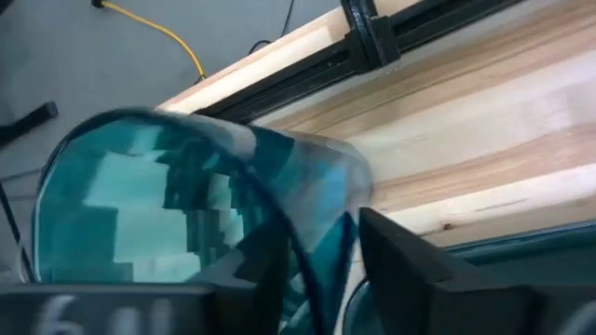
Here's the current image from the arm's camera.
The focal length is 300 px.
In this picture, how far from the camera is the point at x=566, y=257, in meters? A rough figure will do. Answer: Roughly 0.17m.
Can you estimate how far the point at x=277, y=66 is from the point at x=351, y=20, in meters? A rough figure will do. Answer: Roughly 0.06m.
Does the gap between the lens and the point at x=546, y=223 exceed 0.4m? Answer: No.
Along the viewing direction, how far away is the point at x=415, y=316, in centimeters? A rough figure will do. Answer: Roughly 7cm.
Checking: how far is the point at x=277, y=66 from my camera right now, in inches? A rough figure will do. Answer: Roughly 8in.
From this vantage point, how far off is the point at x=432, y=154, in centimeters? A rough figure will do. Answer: Roughly 19cm.
